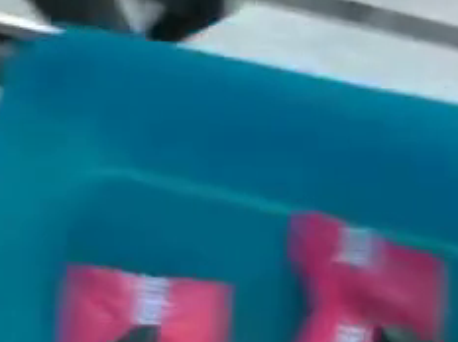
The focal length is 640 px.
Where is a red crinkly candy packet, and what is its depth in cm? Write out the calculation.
Location: (362, 270)
Endpoints: (291, 249), (445, 302)
Size in pixels = √((445 − 291)² + (302 − 249)²) = 163 px
Actual size ≈ 5.9 cm
Distance = focal length × actual size ÷ size in pixels = 640 × 5.9 ÷ 163 = 23.2 cm
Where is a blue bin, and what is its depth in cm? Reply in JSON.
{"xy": [156, 146], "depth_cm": 24.3}
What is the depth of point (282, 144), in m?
0.223
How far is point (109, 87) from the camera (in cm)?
21.8
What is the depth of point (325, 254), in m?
0.239
